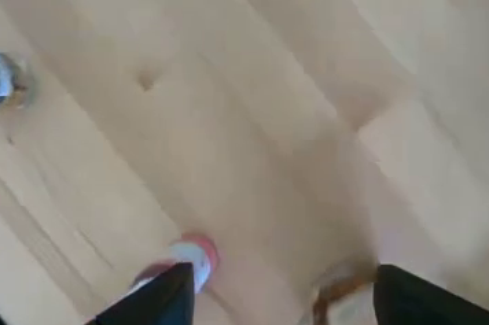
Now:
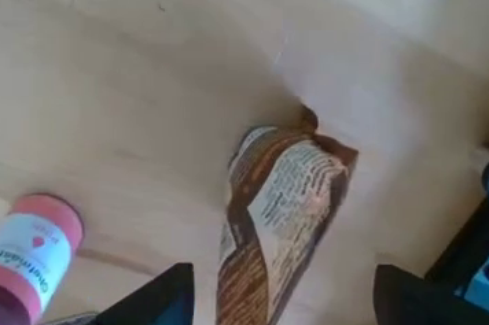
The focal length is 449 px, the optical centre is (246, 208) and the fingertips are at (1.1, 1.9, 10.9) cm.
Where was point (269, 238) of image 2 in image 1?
out of view
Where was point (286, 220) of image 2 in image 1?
[353, 323]
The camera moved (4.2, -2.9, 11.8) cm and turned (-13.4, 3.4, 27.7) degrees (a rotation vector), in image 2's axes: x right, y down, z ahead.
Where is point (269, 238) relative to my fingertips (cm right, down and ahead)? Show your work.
In image 1: out of view, so can't triangulate
Depth by eye ≈ 14.3 cm
Right of the camera = (x − centre x) × depth / focal length = (269 − 246) × 14.3 / 449 = 0.7 cm
Down from the camera = (y − centre y) × depth / focal length = (238 − 208) × 14.3 / 449 = 1.0 cm
From the fingertips = (right, down, depth) − fingertips = (0.7, 1.0, 14.3) − (1.1, 1.9, 10.9) = (-0.4, -0.9, 3.4) cm
Between the fingers? no
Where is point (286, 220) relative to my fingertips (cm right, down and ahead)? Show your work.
In image 1: (353, 323)
Lens distortion: small
Corrected for the turn = (353, 323) rotated by (13.4, -3.4, -27.7) degrees = (340, 165)
Disparity in y = 165 − 220 = -55 px
Pixels from centre = 165 − 208 = -43 px
Depth = (focal length × move down − pixels from centre × move ahead) / disparity = (449 × (-2.9) − (-43) × 11.8) / (-55) = (-1302.1 − (-507.4)) / (-55) = -794.7 / (-55) = 14.4 cm
Right of the camera = (x − centre x) × depth / focal length = (286 − 246) × 14.4 / 449 = 1.3 cm
Down from the camera = (y − centre y) × depth / focal length = (220 − 208) × 14.4 / 449 = 0.4 cm
From the fingertips = (right, down, depth) − fingertips = (1.3, 0.4, 14.4) − (1.1, 1.9, 10.9) = (0.2, -1.5, 3.5) cm
Between the fingers? no
